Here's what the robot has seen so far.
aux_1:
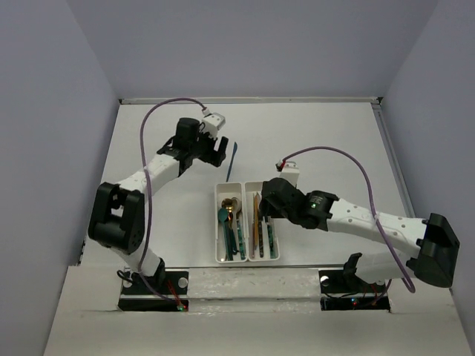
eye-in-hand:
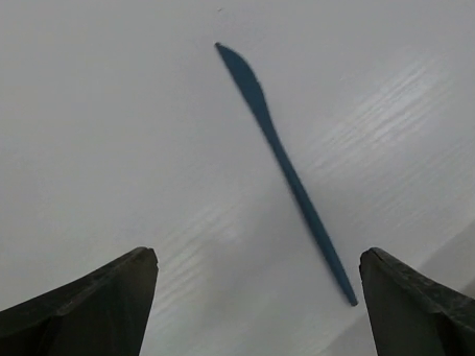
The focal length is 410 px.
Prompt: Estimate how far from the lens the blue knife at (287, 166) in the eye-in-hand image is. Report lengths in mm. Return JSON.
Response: {"estimate_mm": 260}

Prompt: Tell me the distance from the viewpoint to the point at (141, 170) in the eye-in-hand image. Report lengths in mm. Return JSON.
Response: {"estimate_mm": 267}

